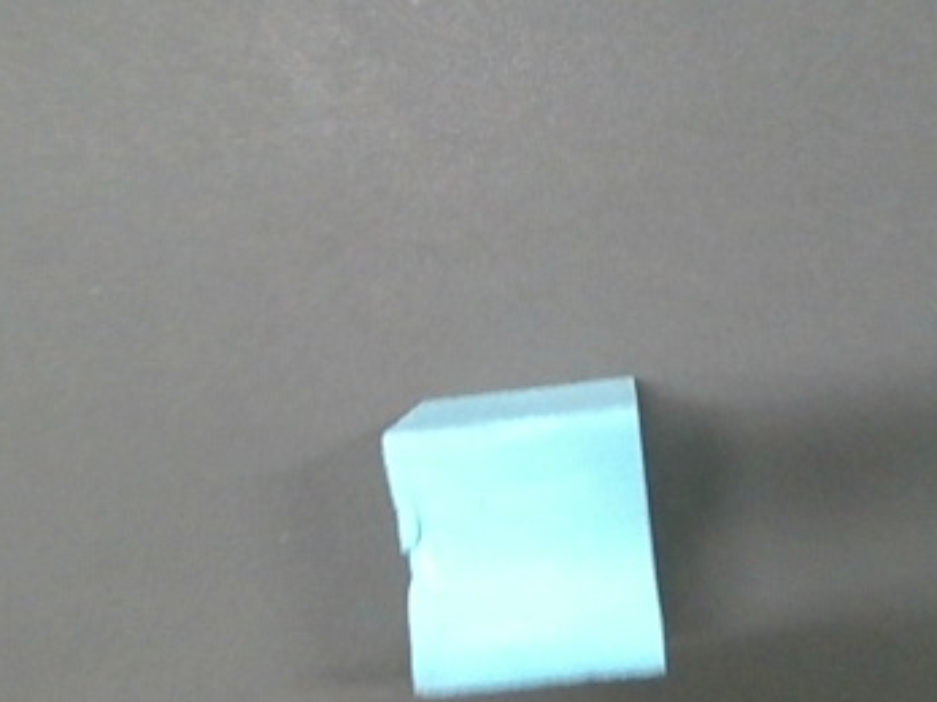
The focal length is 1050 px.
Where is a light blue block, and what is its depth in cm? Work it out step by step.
Pixel: (519, 495)
Opposite edges: (405, 553), (649, 525)
Apparent size = √((649 - 405)² + (553 - 525)²) = 246 px
True size ≈ 5.5 cm
Distance from the camera = focal length · true size / apparent size = 1050 · 5.5 / 246 = 23.5 cm
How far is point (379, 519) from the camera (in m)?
0.292
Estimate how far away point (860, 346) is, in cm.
27.5
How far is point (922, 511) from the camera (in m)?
0.281
